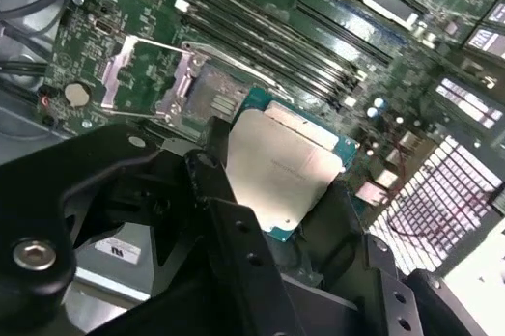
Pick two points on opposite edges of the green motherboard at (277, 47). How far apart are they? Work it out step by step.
True size ≈ 32.5 cm
Opposite edges: (54, 47), (460, 47)
Apparent size = 460 − 54 = 406 px
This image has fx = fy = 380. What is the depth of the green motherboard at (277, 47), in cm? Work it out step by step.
Depth = focal length × true size ÷ apparent size = 380 × 32.5 ÷ 406 = 30.4 cm
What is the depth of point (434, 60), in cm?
30.7
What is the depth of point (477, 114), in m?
0.250
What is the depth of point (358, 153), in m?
0.350
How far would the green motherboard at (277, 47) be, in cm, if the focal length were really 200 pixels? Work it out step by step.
Depth = focal length × true size ÷ apparent size = 200 × 32.5 ÷ 406 = 16.0 cm
